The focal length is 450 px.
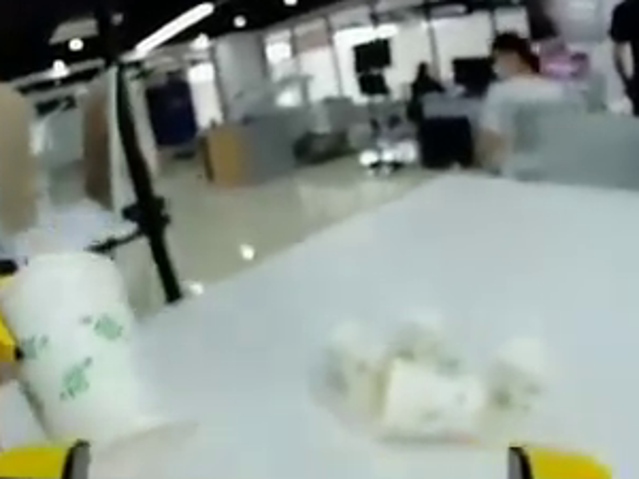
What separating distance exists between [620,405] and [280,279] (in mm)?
555

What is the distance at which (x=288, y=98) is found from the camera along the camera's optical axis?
220.62 inches

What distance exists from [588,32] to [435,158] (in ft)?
8.071

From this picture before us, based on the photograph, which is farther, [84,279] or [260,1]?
[260,1]

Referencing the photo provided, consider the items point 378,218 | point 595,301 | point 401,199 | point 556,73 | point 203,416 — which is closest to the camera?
point 203,416

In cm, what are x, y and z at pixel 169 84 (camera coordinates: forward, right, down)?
(546.9, -195.0, -206.1)

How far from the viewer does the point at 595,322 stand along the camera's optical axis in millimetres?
466

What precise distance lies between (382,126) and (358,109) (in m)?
0.410

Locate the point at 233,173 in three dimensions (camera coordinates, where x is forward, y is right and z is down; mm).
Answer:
(5420, -1047, -811)

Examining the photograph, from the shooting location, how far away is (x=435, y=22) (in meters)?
5.081

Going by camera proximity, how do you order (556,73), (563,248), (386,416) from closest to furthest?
(386,416)
(563,248)
(556,73)

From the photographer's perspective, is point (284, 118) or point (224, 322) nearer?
point (224, 322)

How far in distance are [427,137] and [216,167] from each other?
8.275 ft

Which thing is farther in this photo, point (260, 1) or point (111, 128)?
point (260, 1)

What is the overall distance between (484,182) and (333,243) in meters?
0.515

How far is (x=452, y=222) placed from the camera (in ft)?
2.900

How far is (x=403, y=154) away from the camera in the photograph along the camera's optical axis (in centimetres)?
521.9

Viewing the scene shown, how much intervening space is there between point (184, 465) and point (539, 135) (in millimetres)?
1114

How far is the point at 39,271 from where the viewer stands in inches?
6.30

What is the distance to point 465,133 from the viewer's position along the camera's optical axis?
439.9 centimetres

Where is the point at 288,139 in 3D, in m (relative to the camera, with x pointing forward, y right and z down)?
(5.439, -0.370, -1.228)

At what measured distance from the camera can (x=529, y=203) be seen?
923 mm

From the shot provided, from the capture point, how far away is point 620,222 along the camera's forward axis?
0.733m
